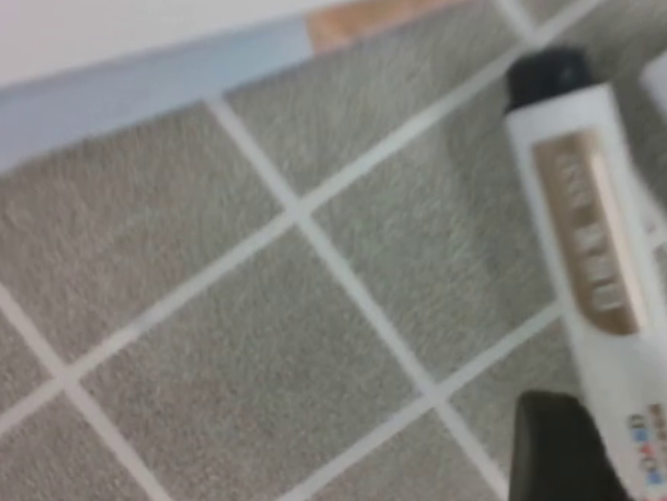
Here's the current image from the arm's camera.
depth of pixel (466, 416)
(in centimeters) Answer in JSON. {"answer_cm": 15.3}
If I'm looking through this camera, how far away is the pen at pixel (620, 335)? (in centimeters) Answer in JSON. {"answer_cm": 13.8}
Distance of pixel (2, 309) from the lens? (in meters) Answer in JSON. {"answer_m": 0.153}
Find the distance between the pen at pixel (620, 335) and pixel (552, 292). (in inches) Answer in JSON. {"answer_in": 0.7}
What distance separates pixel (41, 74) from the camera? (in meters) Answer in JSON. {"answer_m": 0.149}
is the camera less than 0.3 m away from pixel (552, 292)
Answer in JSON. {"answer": true}
